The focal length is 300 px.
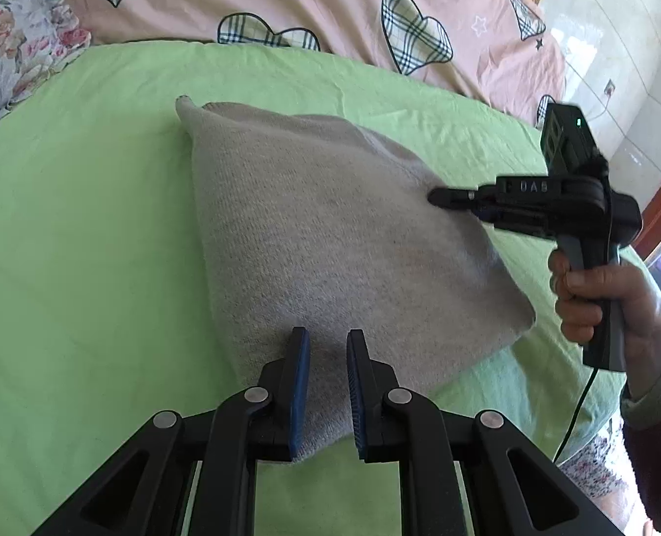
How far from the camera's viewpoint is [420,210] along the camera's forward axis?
22.0 centimetres

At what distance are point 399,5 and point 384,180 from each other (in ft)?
1.639

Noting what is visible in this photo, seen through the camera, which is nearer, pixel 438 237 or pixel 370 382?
pixel 370 382

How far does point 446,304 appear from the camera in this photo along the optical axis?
7.39 inches

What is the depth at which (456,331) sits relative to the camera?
0.180m

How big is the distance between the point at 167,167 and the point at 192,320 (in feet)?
0.497

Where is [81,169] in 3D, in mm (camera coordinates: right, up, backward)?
(-228, 89, -197)

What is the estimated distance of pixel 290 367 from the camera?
9.5cm

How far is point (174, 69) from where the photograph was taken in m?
0.325

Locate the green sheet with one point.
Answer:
(64, 249)

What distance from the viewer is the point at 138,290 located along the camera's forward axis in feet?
0.519

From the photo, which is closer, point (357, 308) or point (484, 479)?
point (484, 479)

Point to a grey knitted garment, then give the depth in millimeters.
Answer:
(333,234), 169 millimeters

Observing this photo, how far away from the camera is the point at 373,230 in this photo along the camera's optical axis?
0.185 m

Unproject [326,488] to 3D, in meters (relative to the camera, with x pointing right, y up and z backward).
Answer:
(-0.002, -0.111, -0.123)

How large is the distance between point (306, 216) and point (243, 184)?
0.133ft

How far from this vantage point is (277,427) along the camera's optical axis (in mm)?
70

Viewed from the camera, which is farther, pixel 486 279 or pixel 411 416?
pixel 486 279

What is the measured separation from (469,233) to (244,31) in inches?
20.41
